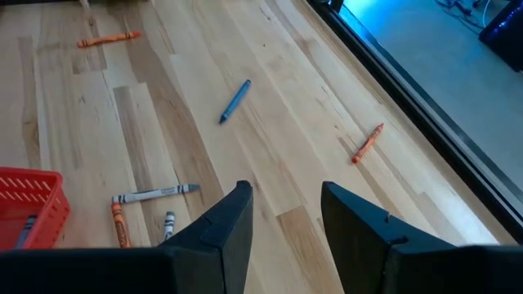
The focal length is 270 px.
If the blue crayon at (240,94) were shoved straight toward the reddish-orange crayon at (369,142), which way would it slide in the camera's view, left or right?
right
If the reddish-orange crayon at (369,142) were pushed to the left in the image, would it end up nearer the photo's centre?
yes
